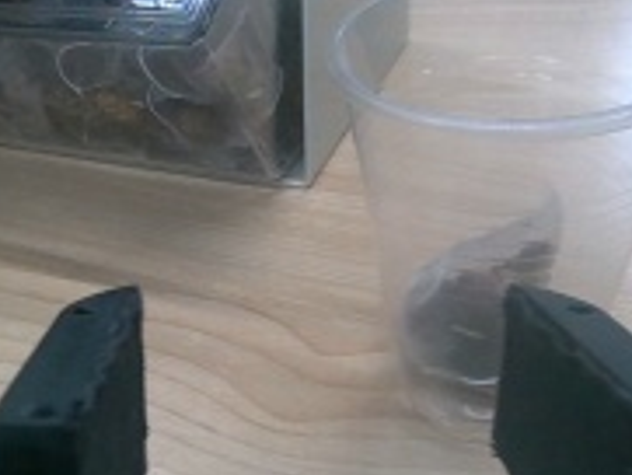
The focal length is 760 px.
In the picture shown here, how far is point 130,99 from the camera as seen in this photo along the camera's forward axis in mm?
251

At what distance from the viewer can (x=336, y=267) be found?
0.802 feet

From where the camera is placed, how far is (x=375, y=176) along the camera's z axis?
153 mm

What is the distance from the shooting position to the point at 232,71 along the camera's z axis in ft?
0.749

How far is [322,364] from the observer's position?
0.212 metres

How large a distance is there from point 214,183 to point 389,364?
0.112 m

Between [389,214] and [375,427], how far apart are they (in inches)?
2.53

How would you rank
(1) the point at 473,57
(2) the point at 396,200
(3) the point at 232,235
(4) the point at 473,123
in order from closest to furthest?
1. (4) the point at 473,123
2. (2) the point at 396,200
3. (1) the point at 473,57
4. (3) the point at 232,235

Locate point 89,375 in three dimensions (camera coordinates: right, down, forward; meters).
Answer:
(-0.024, 0.015, 0.077)

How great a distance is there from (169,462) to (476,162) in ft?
0.365

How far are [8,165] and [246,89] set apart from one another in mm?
132

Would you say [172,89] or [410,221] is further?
[172,89]

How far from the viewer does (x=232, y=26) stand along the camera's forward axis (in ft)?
0.727

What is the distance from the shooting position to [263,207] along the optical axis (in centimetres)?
27.3

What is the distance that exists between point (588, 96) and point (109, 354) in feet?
0.434

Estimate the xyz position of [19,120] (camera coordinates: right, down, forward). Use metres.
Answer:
(-0.117, -0.046, 0.295)

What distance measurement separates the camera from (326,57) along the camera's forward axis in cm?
27.1

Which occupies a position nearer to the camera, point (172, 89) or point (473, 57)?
point (473, 57)

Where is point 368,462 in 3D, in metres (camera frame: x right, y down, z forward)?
(0.013, 0.056, 0.186)

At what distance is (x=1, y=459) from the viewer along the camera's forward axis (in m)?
0.068

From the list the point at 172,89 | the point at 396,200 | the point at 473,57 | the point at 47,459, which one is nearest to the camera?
the point at 47,459

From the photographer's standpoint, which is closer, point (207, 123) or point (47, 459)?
point (47, 459)

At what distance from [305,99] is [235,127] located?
29mm
